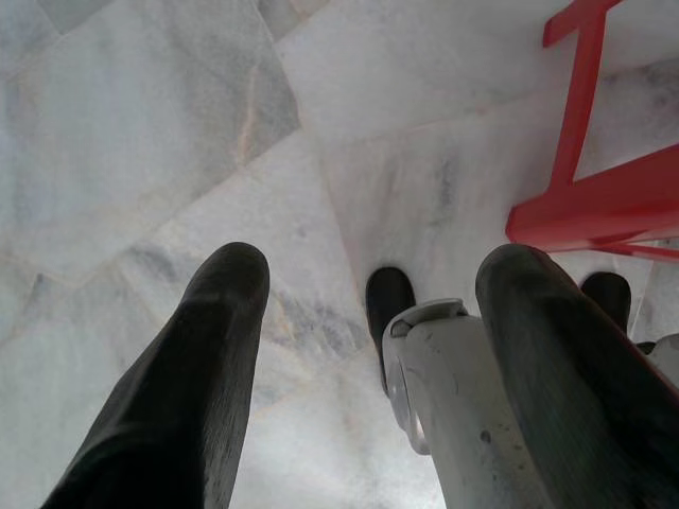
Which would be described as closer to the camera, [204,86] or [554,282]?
[554,282]

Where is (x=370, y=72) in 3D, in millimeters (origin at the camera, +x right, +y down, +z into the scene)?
(39, -266, 628)

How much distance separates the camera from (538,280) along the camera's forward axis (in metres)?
0.084

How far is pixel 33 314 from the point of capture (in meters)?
0.681

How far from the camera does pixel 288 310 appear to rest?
645 mm

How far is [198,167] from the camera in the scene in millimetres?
647

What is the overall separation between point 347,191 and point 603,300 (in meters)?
0.386

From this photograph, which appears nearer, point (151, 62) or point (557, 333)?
point (557, 333)

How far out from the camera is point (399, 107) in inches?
24.65

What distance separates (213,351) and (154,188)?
0.661 m

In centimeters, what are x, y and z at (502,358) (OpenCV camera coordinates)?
(3.4, 2.3, 9.3)

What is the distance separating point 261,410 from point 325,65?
52.6cm

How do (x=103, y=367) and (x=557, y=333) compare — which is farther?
(x=103, y=367)

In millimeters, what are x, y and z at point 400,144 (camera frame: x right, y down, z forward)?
(82, -160, 627)

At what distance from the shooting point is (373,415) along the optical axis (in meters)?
0.642

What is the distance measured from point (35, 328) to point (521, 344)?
80.5 centimetres

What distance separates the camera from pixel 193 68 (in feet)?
2.114

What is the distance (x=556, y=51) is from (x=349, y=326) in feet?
1.617

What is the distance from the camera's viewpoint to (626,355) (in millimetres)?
64

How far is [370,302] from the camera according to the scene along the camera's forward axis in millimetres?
629

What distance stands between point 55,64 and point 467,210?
0.671m
